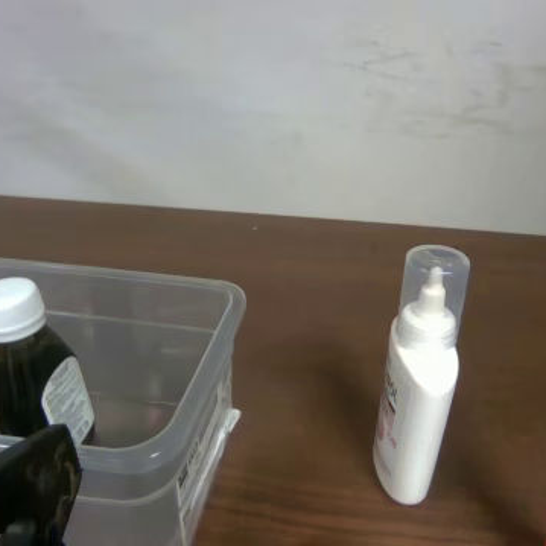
Query: Starting from the middle of the photo, should the arm slide right or left to avoid the container seen at (148, 324)?
Result: right
Query: Which half of the photo should I crop off to remove the part of the container seen at (148, 324), left or right?
Result: left
Query: If the left and right halves of the photo were swapped, would the white bottle seen at (422, 361) end up in the right half?
Result: no
